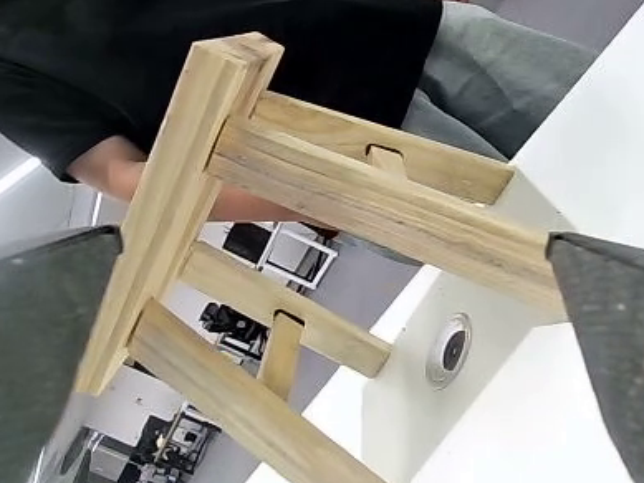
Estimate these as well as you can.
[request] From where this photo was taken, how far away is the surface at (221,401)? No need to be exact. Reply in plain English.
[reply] The depth of the surface at (221,401) is 33cm.
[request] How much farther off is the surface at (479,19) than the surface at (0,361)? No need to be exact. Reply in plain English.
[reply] The camera's distance to the surface at (479,19) is greater than its distance to the surface at (0,361) by 70cm.
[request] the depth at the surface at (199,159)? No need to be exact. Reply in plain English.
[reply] Relative to the camera, the surface at (199,159) sits at a depth of 25cm.
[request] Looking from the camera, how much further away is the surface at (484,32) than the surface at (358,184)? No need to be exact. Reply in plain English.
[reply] Subtracting the depth of the surface at (358,184) from that of the surface at (484,32) gives 52cm.
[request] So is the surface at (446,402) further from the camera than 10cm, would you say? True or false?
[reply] True.
